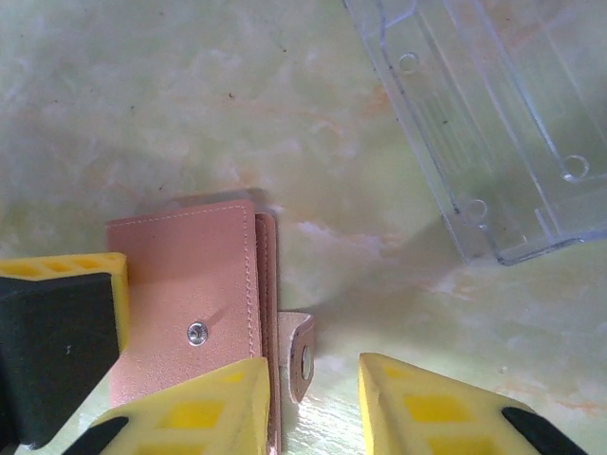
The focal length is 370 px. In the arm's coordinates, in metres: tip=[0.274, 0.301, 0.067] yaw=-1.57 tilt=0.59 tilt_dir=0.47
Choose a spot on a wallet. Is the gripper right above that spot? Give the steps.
Wallet: pixel (201, 261)
Where the gripper would land: (353, 332)
Offset right in the image ≈ -0.065 m
Offset up in the image ≈ 0.029 m
Image right, in the arm's axes = (cos(yaw), sin(yaw)) = (cos(-1.57), sin(-1.57)) = (0.001, -1.000)
Image up, in the arm's axes = (-sin(yaw), cos(yaw)) = (1.000, 0.001)
Move = offset right × image right + offset up × image up = -0.065 × (0.001, -1.000) + 0.029 × (1.000, 0.001) = (0.029, 0.065) m
Target = tip + move = (0.274, 0.301) + (0.029, 0.065) = (0.303, 0.366) m
Length of the move = √(0.029² + 0.065²) = 0.071 m
Lined up (within 0.02 m)? 0.071 ≥ 0.02, so no
